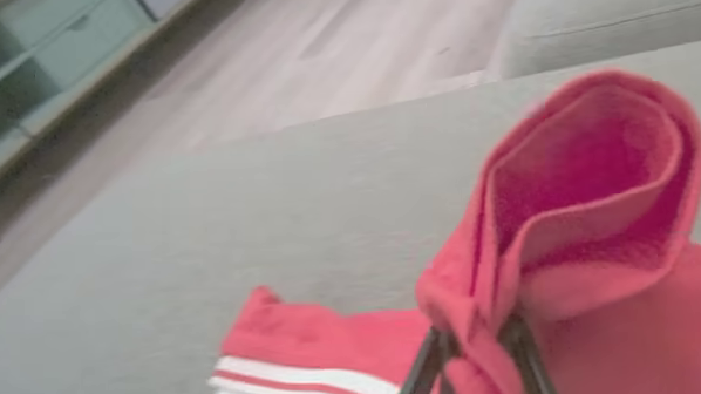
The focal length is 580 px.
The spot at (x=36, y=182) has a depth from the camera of two hundred twenty-six centimetres.
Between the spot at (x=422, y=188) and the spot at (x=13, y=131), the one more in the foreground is the spot at (x=422, y=188).
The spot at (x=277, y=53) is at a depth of two hundred eleven centimetres.
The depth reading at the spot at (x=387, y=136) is forty-three centimetres.
